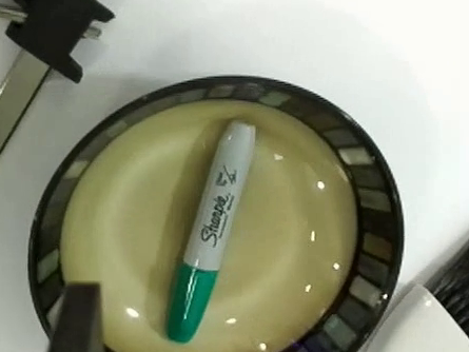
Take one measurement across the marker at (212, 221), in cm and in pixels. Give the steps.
Real span: about 12.8 cm
Edge pixels: (174, 341), (244, 123)
Span in the image = sqrt((244 - 174)^2 + (341 - 123)^2) = 229 px
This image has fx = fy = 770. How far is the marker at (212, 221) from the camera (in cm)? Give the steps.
Distance from the camera = focal length * real span / span in the image = 770 * 12.8 / 229 = 43.0 cm
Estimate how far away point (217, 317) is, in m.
0.459
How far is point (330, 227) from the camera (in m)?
0.443
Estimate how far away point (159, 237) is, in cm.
43.5
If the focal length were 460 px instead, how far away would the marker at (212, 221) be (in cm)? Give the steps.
Distance from the camera = focal length * real span / span in the image = 460 * 12.8 / 229 = 25.7 cm
